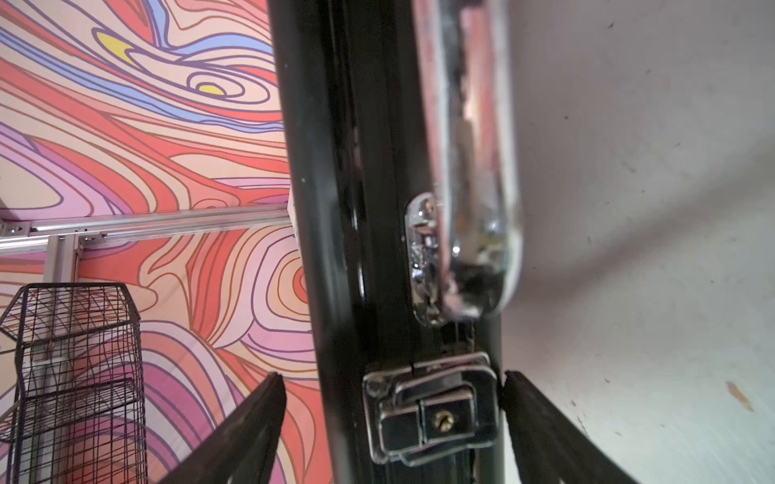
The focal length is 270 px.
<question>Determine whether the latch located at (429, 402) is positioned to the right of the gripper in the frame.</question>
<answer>yes</answer>
